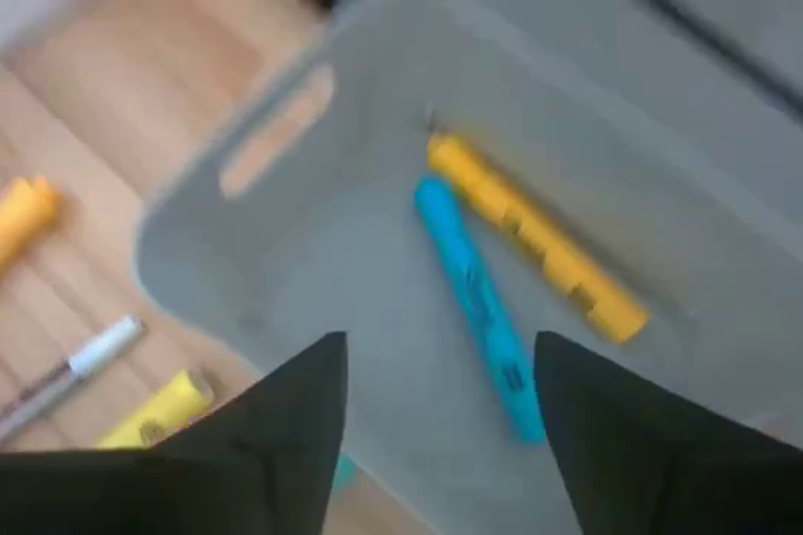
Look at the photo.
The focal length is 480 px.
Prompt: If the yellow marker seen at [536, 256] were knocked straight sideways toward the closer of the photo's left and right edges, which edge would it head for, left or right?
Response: right

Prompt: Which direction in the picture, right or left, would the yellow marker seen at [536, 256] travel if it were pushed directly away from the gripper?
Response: right

